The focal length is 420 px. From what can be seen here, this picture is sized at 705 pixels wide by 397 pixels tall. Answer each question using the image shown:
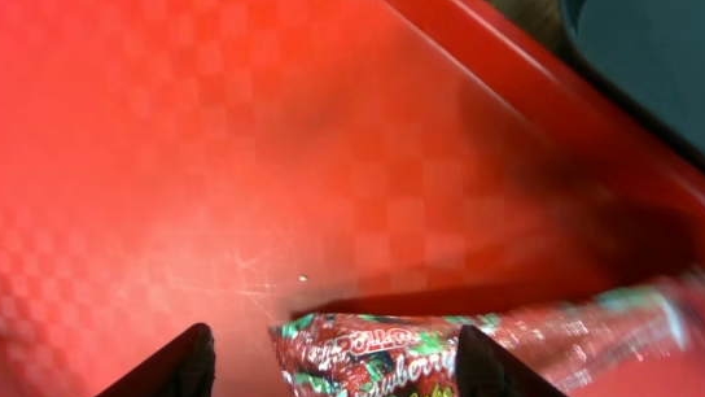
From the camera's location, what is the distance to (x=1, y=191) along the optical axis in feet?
0.72

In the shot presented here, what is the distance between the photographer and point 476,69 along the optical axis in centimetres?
13.1

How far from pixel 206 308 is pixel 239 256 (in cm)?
3.0

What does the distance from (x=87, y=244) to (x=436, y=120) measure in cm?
17.6

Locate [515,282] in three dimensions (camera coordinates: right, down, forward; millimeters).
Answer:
(51, 26, 136)

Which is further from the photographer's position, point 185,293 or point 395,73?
point 185,293

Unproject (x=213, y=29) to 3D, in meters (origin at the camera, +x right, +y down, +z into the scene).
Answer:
(-0.056, -0.068, 0.164)

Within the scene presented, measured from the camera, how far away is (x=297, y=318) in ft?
0.54

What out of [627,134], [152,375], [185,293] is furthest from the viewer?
[185,293]

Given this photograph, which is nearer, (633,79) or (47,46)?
(633,79)

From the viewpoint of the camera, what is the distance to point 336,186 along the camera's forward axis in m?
0.15

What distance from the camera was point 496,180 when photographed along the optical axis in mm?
134

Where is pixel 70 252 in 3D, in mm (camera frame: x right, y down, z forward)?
(-142, 27, 205)

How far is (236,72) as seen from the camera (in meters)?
0.16

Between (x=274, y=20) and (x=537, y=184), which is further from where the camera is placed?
(x=274, y=20)

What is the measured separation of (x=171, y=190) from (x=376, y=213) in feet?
0.30

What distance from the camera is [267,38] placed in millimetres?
156

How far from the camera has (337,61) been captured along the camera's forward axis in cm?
14.7

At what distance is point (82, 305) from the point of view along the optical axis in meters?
0.20

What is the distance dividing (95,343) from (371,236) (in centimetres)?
15.7

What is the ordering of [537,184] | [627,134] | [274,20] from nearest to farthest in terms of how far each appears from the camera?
[627,134] < [537,184] < [274,20]

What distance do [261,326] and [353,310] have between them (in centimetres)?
4.1

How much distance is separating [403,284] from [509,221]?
4.1 cm
